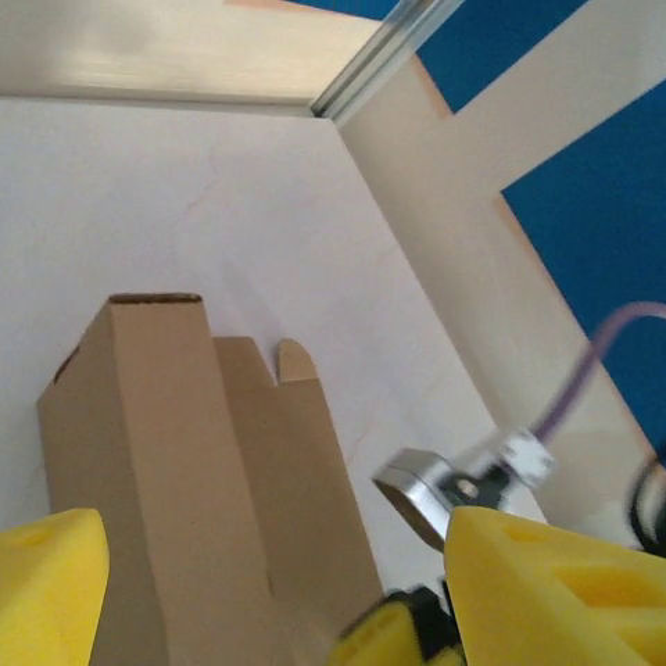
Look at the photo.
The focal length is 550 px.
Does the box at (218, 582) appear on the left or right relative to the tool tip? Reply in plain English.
In this image, the box at (218, 582) sits on the gripper's left.

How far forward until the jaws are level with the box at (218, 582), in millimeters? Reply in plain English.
The along-axis distance from the fingertips to the box at (218, 582) works out to 92 mm.

